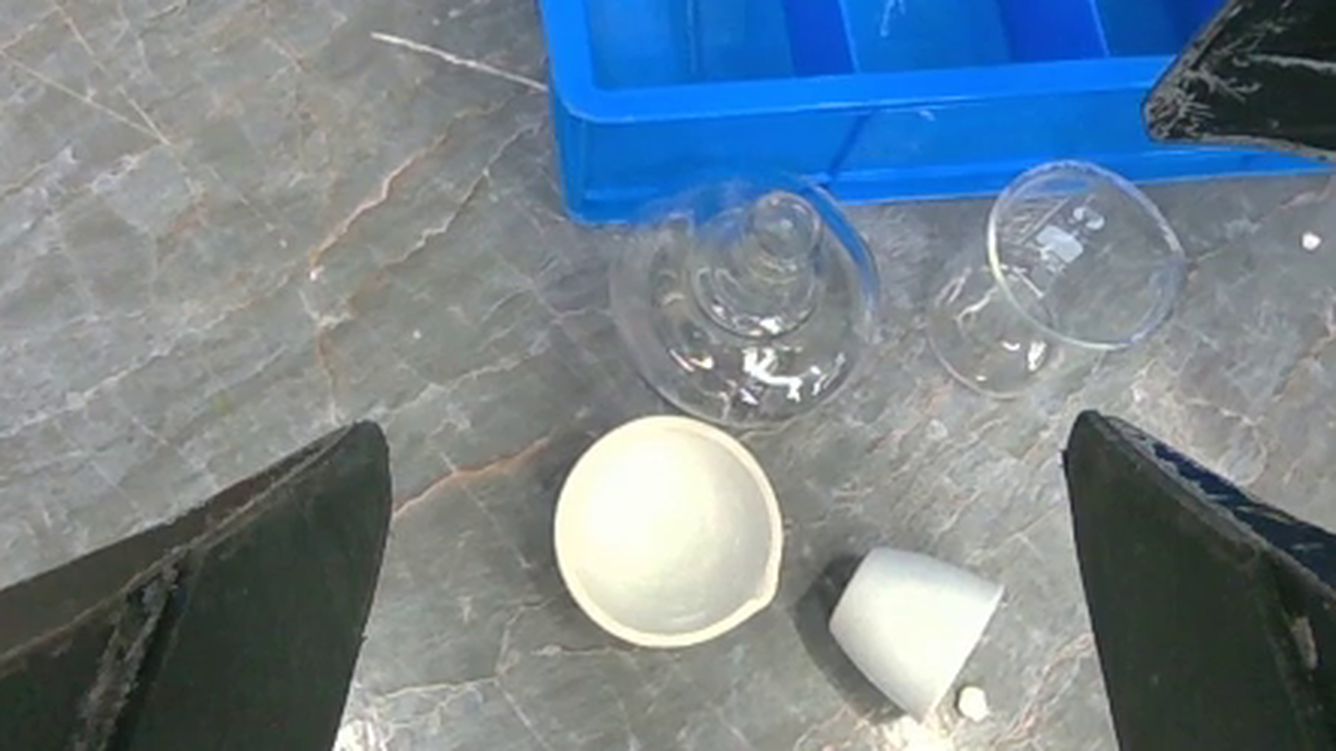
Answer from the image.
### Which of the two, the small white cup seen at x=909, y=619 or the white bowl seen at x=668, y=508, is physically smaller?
small white cup

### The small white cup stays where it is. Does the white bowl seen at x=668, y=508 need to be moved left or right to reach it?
right

